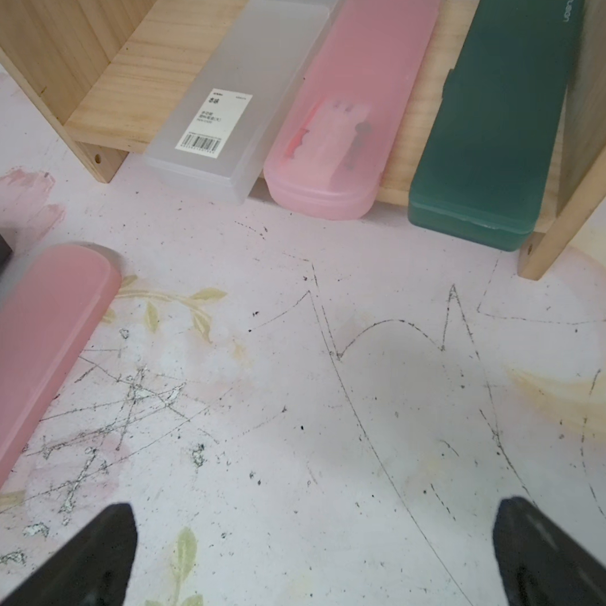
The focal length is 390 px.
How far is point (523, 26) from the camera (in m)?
0.261
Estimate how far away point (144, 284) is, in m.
0.321
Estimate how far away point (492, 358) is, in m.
0.263
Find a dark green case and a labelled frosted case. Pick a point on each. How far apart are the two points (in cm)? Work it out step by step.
Dark green case: pixel (479, 183), depth ≈ 21.5 cm
Labelled frosted case: pixel (207, 149), depth ≈ 24.8 cm
Difference across the image ≈ 16.2 cm
Depth difference = 24.8 - 21.5 = 3.3 cm
Straight-line distance = √(difference across the image² + depth difference²) = √(16.2² + 3.3²) = 16.5 cm
